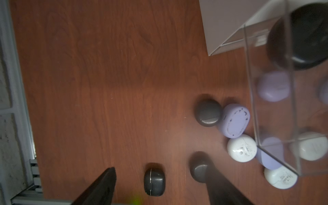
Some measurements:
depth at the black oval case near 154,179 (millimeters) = 231
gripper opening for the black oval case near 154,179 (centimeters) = 4.5
